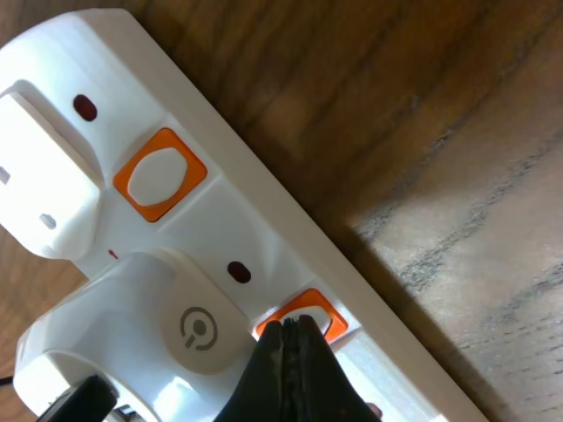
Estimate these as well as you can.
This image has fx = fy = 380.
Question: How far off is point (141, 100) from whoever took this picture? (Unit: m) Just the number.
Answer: 0.089

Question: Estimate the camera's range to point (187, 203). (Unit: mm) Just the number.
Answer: 95

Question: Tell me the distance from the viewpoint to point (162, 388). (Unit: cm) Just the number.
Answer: 7.5

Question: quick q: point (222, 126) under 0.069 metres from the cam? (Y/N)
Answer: N.

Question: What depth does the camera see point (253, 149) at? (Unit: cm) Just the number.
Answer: 10.7

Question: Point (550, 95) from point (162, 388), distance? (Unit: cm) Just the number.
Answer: 9.8

